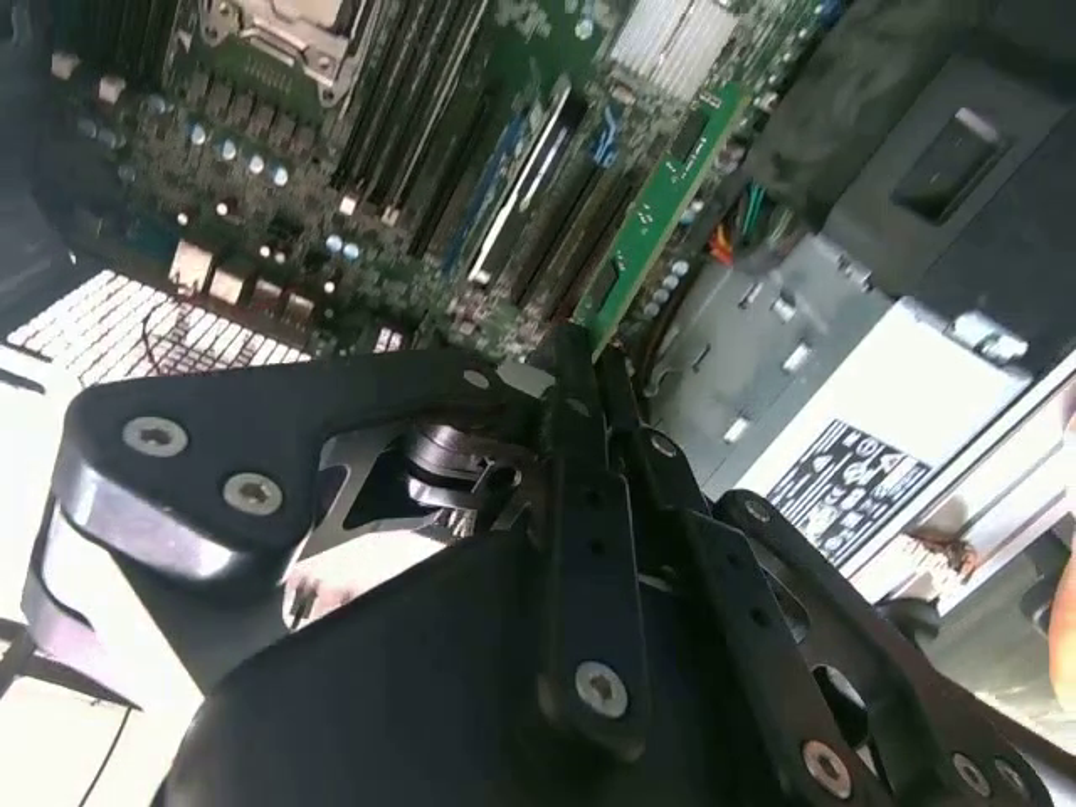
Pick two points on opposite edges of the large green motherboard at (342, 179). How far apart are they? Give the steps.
Physical span: about 33.1 cm
Opposite edges: (69, 179), (718, 179)
Apparent span = 718 - 69 = 649 px
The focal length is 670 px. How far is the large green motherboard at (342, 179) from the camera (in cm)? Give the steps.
Distance = focal length * physical span / apparent span = 670 * 33.1 / 649 = 34.2 cm
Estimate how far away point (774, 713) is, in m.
0.071
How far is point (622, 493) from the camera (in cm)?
9.8
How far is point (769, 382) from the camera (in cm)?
27.1
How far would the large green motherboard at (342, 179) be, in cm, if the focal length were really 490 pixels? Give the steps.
Distance = focal length * physical span / apparent span = 490 * 33.1 / 649 = 25.0 cm
